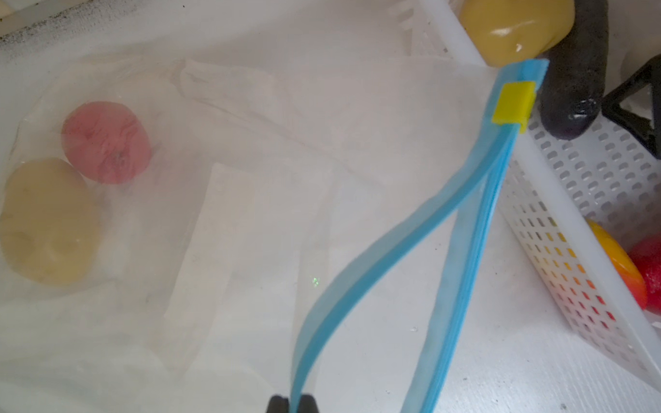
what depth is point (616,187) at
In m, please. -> 0.311m or so.
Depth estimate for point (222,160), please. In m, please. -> It's about 0.285m away.
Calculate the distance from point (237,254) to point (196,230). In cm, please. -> They're about 4.1cm apart.
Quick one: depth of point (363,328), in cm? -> 27.3cm, roughly.
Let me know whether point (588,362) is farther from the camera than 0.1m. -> yes
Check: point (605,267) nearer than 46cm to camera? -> yes
